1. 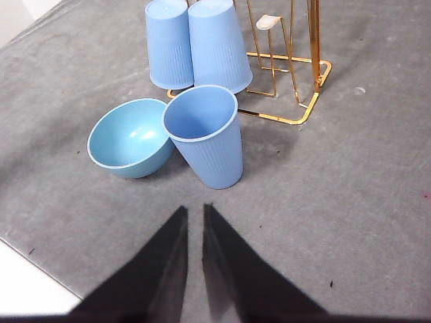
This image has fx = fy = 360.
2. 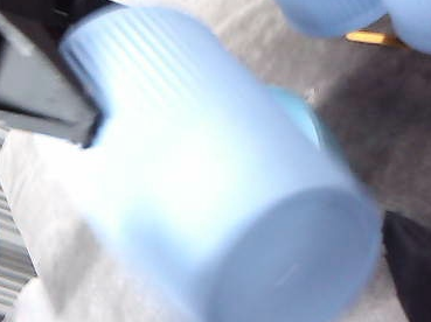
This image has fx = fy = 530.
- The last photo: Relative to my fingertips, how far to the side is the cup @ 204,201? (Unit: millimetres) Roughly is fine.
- Right: 3 millimetres
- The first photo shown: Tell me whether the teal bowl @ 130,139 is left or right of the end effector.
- Left
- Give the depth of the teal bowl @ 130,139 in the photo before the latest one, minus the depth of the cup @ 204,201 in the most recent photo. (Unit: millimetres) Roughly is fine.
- 363 millimetres
